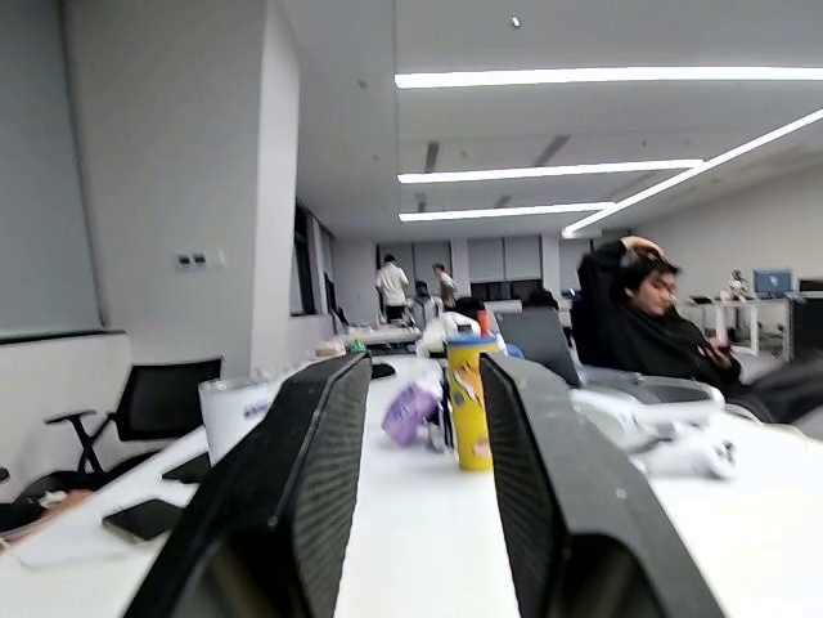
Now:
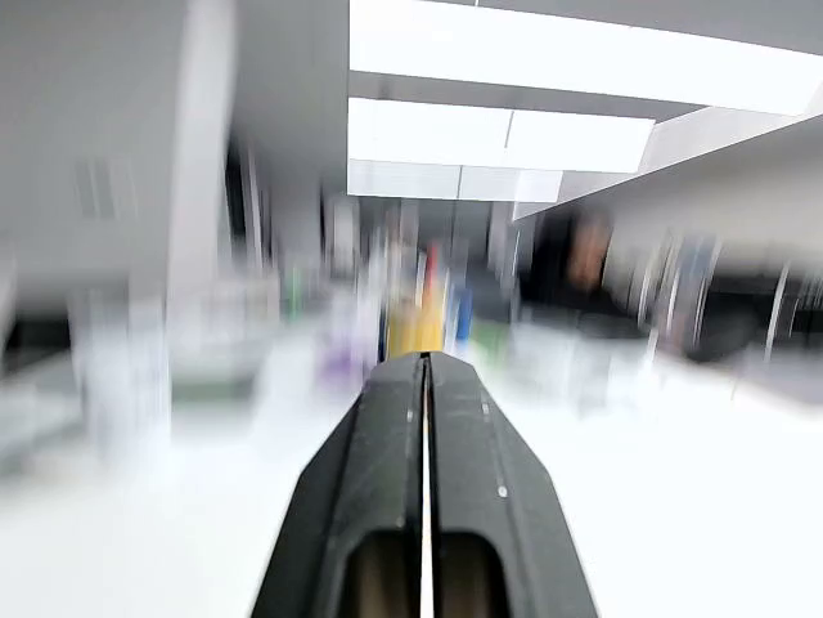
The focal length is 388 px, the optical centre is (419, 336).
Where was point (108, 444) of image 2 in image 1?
hidden
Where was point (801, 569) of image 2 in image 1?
out of view
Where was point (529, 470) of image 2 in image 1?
on the gripper
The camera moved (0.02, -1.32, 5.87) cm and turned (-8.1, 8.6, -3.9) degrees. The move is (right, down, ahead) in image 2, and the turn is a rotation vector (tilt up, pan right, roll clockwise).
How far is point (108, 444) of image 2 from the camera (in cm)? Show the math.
Match in image 1: hidden, so can't triangulate
Estimated depth ~ 43.0 cm
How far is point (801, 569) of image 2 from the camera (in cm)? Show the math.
Match in image 1: out of view, so can't triangulate
Estimated depth ~ 31.8 cm
